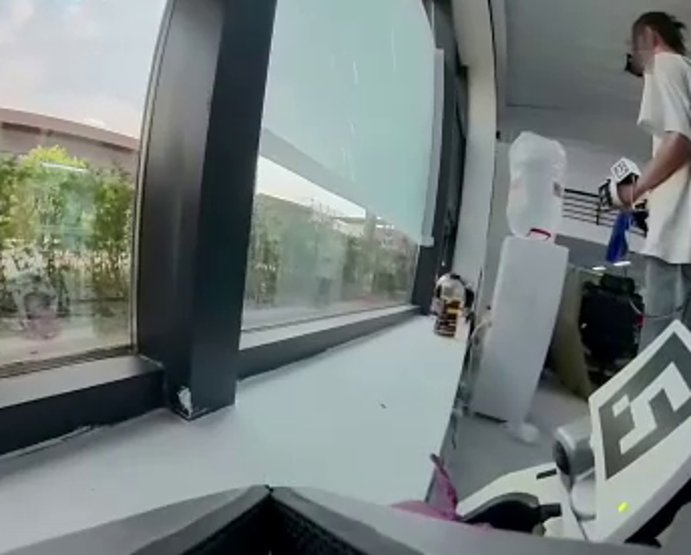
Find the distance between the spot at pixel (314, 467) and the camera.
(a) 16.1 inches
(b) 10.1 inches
b
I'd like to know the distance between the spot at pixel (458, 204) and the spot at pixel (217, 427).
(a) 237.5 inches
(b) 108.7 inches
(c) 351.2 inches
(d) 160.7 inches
b
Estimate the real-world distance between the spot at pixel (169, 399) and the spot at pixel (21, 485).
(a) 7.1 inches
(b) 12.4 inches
a
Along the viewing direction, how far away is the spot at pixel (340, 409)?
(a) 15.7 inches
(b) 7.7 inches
a
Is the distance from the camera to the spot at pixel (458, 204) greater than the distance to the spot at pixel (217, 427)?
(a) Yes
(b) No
a
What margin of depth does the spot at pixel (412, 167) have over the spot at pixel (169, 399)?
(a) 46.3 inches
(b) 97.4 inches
a
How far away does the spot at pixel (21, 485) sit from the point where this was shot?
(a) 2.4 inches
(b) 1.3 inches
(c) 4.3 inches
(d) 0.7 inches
c
